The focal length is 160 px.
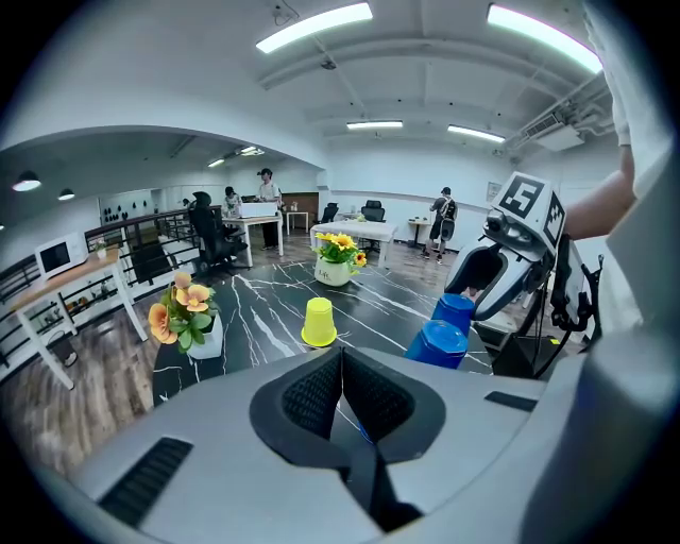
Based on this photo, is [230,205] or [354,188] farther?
[354,188]

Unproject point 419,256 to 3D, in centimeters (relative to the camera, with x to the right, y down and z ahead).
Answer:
(198.5, -33.6, 375.3)

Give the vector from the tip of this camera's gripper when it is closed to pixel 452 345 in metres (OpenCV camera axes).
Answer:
(0.091, 0.013, 0.006)

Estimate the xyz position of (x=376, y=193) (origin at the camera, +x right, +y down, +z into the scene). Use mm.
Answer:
(1140, -2337, 4586)

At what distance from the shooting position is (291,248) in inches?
142.43

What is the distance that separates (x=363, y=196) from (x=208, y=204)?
428.3cm

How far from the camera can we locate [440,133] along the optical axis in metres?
3.043

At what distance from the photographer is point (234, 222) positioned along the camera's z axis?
7.528 feet

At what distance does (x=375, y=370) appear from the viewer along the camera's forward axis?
0.243 feet

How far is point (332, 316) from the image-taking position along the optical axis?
0.306 meters

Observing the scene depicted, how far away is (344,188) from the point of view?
4.835m

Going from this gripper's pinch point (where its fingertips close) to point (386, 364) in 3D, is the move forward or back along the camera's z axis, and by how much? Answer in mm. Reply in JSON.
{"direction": "back", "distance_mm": 31}

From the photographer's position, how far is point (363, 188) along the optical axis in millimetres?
4619

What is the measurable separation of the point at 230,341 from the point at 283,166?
249.23 inches

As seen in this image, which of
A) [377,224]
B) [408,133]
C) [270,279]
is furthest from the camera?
[408,133]

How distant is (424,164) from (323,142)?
308.1 centimetres

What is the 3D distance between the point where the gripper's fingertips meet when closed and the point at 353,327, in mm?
261

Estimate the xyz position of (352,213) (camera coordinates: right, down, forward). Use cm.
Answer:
(41.0, -183.3, 497.7)

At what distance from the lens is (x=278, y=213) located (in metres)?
2.973

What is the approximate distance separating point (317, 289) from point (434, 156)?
521.2cm

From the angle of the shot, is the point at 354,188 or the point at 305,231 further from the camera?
the point at 305,231

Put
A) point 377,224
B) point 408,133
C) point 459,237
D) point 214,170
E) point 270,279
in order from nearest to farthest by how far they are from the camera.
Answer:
point 270,279
point 377,224
point 408,133
point 459,237
point 214,170

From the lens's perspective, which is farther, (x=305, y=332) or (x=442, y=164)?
(x=442, y=164)

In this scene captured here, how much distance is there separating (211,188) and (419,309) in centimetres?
718.1

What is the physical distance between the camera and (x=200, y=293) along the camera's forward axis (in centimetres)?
20.9

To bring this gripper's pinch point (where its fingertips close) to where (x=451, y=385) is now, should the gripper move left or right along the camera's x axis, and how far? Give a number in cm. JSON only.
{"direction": "right", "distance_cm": 3.7}

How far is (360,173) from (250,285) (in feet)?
16.702
